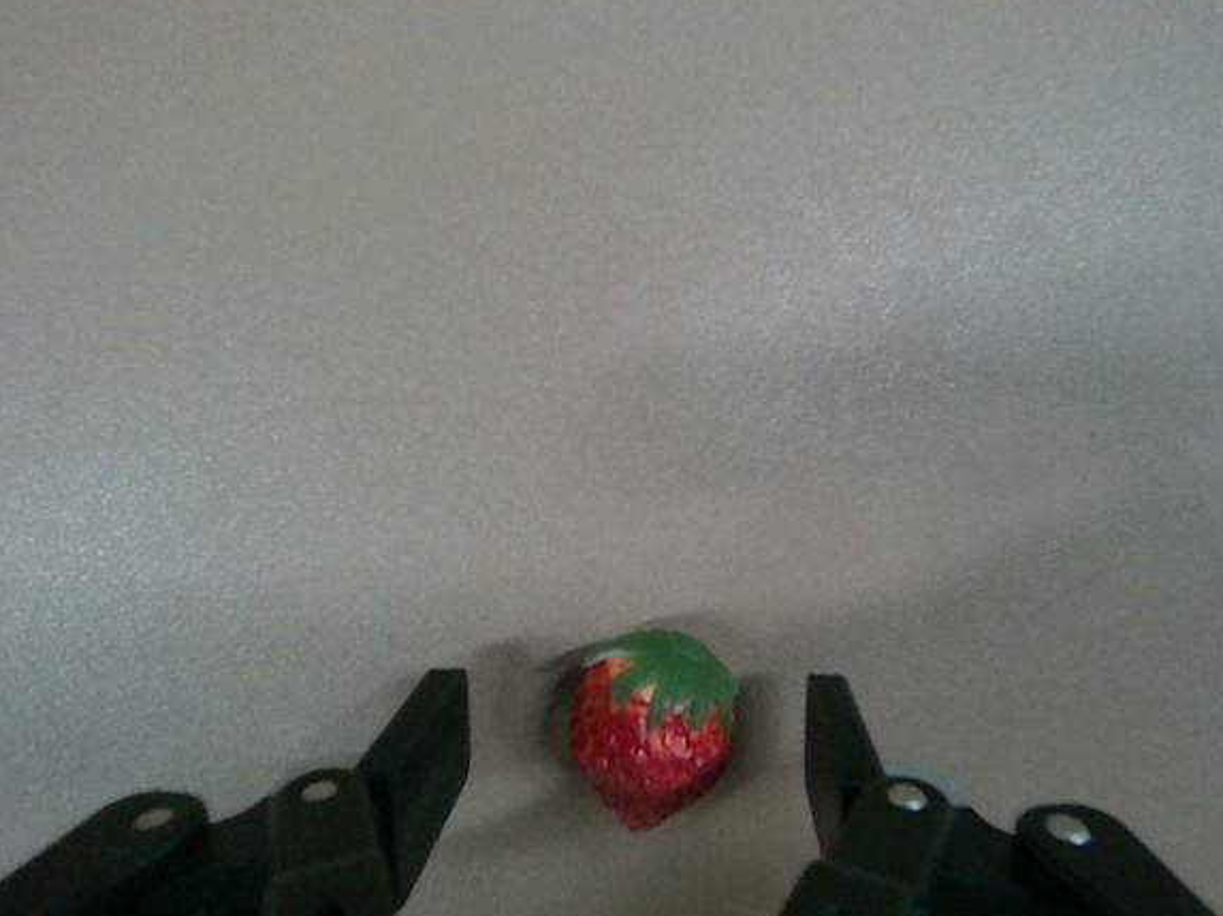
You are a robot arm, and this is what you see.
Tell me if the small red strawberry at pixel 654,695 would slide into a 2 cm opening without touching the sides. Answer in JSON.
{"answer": false}

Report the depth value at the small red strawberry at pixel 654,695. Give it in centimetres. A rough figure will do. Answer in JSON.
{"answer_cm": 14}

